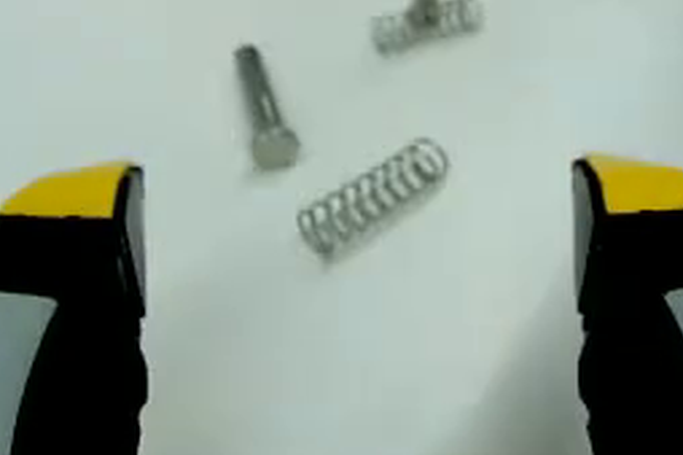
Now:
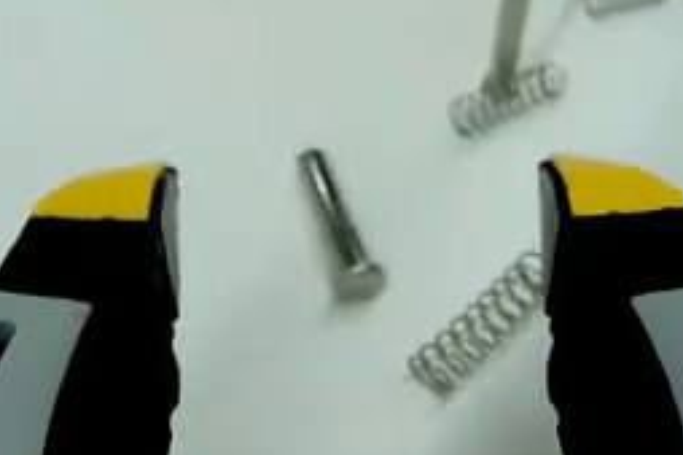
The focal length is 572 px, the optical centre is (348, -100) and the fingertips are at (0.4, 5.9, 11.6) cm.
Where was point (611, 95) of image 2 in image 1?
[533, 38]
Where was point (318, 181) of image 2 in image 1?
[249, 67]
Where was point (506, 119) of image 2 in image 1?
[424, 43]
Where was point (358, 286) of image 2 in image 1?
[277, 155]
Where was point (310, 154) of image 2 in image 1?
[245, 49]
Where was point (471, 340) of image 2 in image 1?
[357, 207]
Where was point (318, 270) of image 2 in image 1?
[242, 140]
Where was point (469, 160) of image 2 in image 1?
[385, 71]
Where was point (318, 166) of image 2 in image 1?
[251, 58]
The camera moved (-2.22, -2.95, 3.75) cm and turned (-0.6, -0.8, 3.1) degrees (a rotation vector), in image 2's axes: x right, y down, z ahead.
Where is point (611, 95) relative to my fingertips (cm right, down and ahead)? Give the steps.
Match in image 1: (533, 38)
Lens distortion: too large to triangulate
Depth ≈ 22.1 cm
Right of the camera ≈ 11.5 cm
Down from the camera ≈ 8.5 cm
Offset = (right, down, depth) - fingertips = (11.5, 8.5, 22.1) - (0.4, 5.9, 11.6) = (11.1, 2.6, 10.5) cm
Between the fingers? no
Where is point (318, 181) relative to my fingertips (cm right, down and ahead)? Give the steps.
Match in image 1: (249, 67)
Lens distortion: too large to triangulate
Depth ≈ 17.6 cm
Right of the camera ≈ -1.0 cm
Down from the camera ≈ 9.4 cm
Offset = (right, down, depth) - fingertips = (-1.0, 9.4, 17.6) - (0.4, 5.9, 11.6) = (-1.4, 3.5, 6.0) cm
Between the fingers? no
